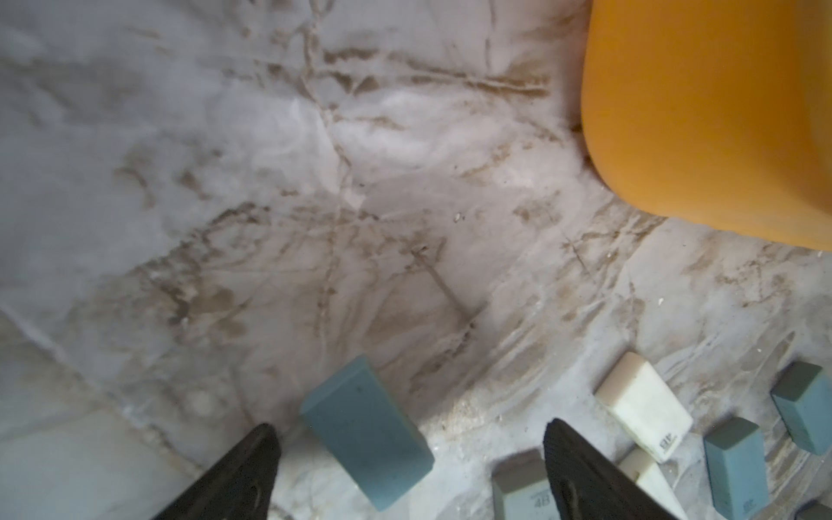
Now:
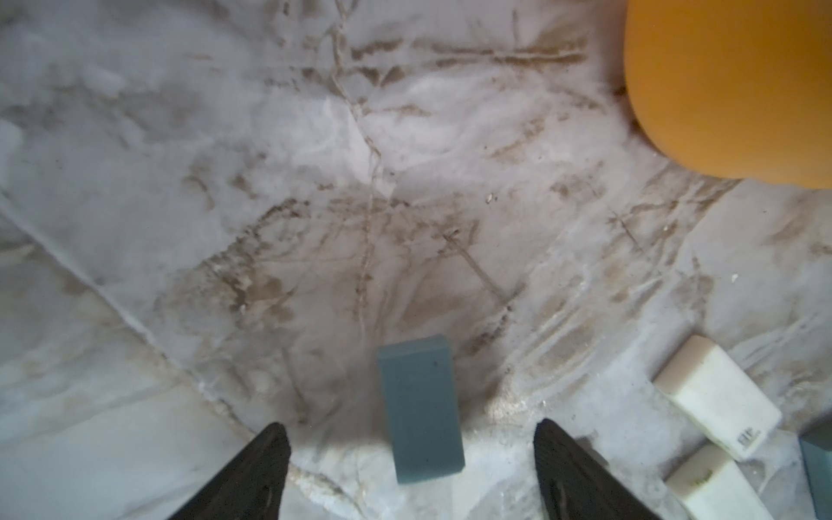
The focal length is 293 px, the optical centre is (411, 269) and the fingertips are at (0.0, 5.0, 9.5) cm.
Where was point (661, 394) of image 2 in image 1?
[600, 405]
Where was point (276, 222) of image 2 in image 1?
[230, 227]
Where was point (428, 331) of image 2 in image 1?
[392, 348]
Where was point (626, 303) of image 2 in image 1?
[575, 322]
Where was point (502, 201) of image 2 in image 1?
[469, 221]
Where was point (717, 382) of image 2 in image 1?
[646, 394]
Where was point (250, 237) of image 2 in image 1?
[198, 242]
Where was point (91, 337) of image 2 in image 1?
out of view
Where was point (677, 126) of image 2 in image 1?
[623, 164]
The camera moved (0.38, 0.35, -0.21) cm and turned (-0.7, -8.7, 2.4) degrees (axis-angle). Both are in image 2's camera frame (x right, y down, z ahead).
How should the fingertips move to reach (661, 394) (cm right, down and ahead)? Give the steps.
Match in image 1: (600, 405)
Lens distortion: small
Without the rotation = (600, 405) rotated by (0.7, 8.7, -2.4) degrees = (675, 407)
Parallax in x = 675 - 661 = 14 px
Pixels from centre = 675 - 411 = 264 px
Depth = (focal length × move right - pixels from centre × move ahead) / parallax = (293 × 0.38 - 264 × (-0.21)) / 14 = (111.34 - (-55.44)) / 14 = 166.78 / 14 = 11.9 cm
Right of the camera ≈ 10.2 cm
Down from the camera ≈ 4.7 cm
From the fingertips = (right, down, depth) - fingertips = (10.2, 4.7, 11.9) - (0.0, 5.0, 9.5) = (10.2, -0.3, 2.4) cm
Between the fingers? no
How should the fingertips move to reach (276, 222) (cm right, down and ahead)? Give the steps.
Match in image 1: (230, 227)
Lens distortion: small, but non-square pixels can throw off triangulation
Estimated depth ≈ 9.6 cm
Right of the camera = (x - centre x) × depth / focal length = (276 - 411) × 9.6 / 293 = -4.4 cm
Down from the camera = (y - centre y) × depth / focal length = (222 - 269) × 9.6 / 293 = -1.5 cm
From the fingertips = (right, down, depth) - fingertips = (-4.4, -1.5, 9.6) - (0.0, 5.0, 9.5) = (-4.4, -6.5, 0.1) cm
Between the fingers? no
